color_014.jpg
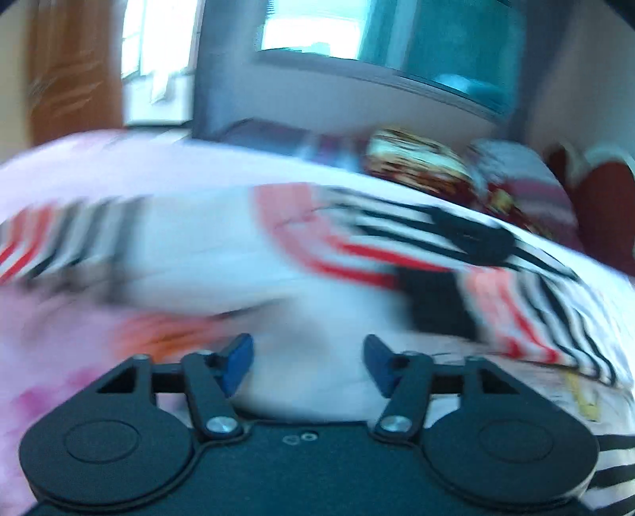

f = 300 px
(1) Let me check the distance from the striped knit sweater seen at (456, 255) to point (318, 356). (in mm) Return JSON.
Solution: {"result_mm": 218}
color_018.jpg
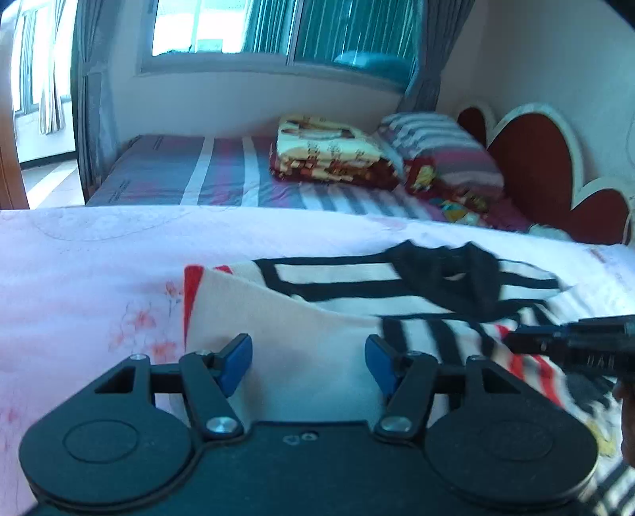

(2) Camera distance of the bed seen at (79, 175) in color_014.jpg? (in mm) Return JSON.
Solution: {"result_mm": 311}
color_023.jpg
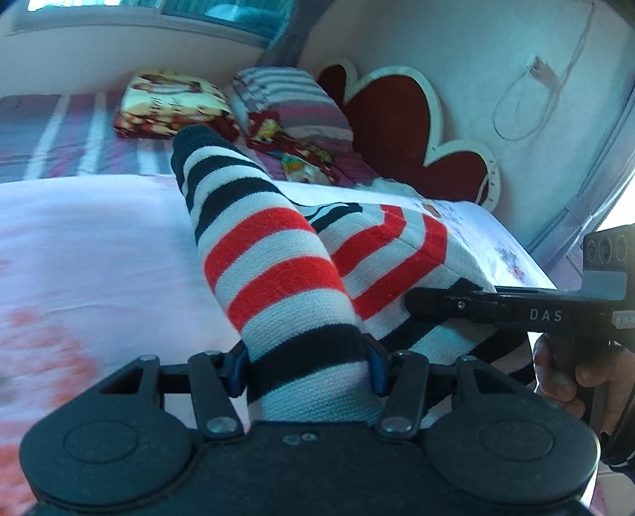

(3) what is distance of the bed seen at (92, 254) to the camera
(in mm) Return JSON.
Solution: {"result_mm": 212}
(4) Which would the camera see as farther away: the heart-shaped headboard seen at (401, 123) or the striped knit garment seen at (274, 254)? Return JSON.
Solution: {"result": "heart-shaped headboard"}
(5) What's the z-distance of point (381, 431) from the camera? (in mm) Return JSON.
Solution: {"result_mm": 60}
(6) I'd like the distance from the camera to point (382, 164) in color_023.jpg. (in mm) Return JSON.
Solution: {"result_mm": 1474}
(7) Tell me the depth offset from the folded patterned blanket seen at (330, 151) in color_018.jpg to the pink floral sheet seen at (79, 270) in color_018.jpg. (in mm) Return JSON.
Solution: {"result_mm": -846}
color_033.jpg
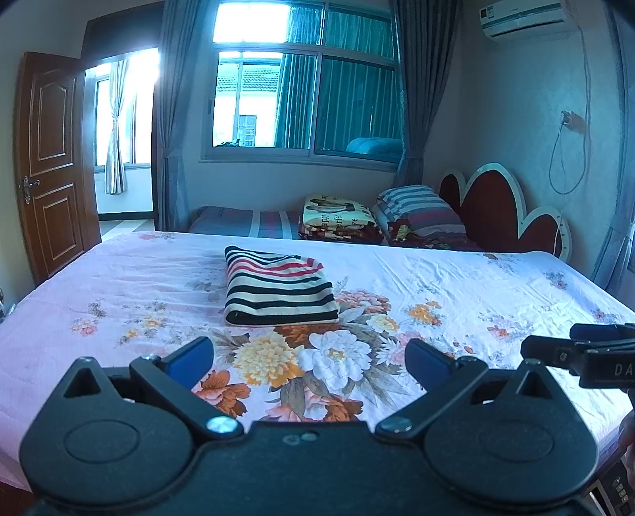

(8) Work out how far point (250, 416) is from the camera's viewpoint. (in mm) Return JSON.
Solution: {"result_mm": 349}
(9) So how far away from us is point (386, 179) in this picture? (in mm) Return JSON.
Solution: {"result_mm": 2299}
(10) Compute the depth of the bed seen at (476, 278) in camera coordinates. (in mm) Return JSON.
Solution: {"result_mm": 821}
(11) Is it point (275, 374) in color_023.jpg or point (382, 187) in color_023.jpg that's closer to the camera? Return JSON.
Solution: {"result": "point (275, 374) in color_023.jpg"}
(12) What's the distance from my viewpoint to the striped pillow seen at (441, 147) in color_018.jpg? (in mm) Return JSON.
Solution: {"result_mm": 1165}
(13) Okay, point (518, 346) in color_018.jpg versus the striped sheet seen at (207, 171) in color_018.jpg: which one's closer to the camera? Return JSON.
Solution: {"result": "point (518, 346) in color_018.jpg"}
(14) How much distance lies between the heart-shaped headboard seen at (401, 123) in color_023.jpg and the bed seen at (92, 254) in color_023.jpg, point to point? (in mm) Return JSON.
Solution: {"result_mm": 1521}
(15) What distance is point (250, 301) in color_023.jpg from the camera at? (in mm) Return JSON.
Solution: {"result_mm": 128}
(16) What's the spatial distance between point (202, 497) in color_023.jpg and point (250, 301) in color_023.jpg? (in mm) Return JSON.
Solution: {"result_mm": 93}
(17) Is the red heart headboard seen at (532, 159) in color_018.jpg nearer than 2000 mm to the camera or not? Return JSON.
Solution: {"result": true}
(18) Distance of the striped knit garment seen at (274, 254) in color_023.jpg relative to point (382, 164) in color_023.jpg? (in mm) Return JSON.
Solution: {"result_mm": 1508}
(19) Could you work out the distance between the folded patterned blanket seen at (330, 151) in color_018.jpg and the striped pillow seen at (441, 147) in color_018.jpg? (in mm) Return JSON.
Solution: {"result_mm": 546}
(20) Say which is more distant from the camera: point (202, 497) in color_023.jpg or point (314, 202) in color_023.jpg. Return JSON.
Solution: {"result": "point (314, 202) in color_023.jpg"}
